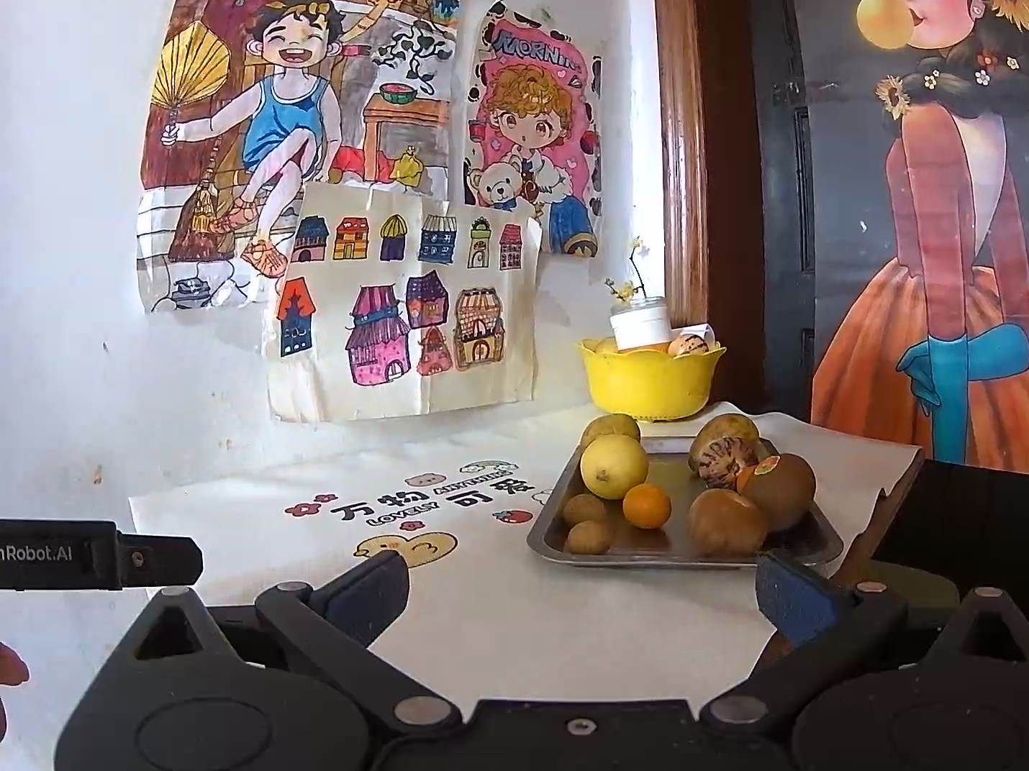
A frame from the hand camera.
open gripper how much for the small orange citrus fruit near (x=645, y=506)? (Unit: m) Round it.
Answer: Probably around 0.04m.
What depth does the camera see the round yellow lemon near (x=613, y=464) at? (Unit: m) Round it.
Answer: 0.43m from the camera.
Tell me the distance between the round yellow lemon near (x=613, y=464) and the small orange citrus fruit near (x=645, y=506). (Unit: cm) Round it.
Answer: roughly 6cm
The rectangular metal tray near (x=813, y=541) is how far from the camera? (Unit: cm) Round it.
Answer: 34cm, roughly.
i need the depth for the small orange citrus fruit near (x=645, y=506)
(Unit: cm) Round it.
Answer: Looks like 38cm.
